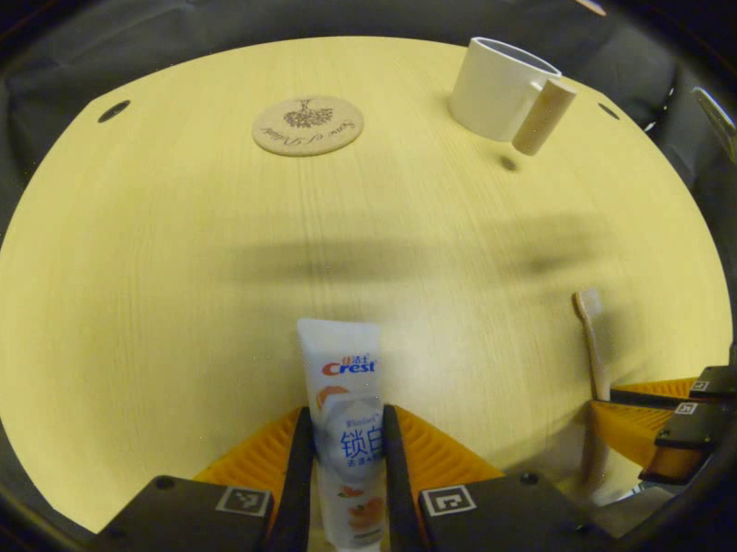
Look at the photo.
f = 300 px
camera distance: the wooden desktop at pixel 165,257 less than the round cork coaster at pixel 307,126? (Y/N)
Y
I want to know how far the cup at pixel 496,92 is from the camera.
about 0.185m
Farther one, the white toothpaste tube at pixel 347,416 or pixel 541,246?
pixel 541,246
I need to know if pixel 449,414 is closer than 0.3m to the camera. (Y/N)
Y
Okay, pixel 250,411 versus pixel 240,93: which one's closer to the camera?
pixel 250,411
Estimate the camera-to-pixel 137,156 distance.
about 0.199m
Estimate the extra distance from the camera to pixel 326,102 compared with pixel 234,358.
about 0.079m
